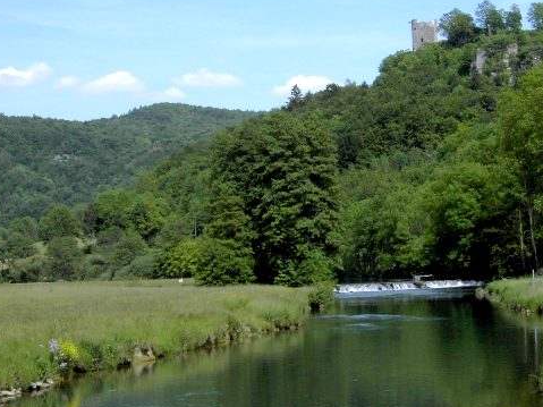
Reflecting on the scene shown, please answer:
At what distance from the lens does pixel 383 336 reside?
148ft

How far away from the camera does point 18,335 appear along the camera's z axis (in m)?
35.2

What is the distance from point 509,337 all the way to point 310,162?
3600cm

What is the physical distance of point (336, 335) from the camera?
46628mm

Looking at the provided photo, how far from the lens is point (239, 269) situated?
75.4m

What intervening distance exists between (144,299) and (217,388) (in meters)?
23.8

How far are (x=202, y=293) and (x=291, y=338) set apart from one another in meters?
14.3

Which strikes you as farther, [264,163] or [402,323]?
[264,163]

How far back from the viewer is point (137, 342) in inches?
1525

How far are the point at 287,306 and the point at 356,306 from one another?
54.3 feet

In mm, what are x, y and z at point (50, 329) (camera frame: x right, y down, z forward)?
(-8637, 4919, 37174)

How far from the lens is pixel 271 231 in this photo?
75284mm

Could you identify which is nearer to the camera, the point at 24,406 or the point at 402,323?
the point at 24,406

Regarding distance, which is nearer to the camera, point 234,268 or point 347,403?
point 347,403

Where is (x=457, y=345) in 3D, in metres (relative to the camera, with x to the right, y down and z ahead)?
(7.96, 6.07, 40.21)

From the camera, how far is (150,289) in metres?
71.0

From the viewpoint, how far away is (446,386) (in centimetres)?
2949

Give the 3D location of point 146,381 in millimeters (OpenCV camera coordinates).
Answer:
(-4364, 6233, 33210)

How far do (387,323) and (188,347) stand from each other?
14.3m

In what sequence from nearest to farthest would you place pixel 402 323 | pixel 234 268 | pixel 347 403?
pixel 347 403, pixel 402 323, pixel 234 268

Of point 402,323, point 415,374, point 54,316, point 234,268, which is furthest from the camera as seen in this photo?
point 234,268

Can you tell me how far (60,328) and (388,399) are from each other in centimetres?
1568

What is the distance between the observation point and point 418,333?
149ft
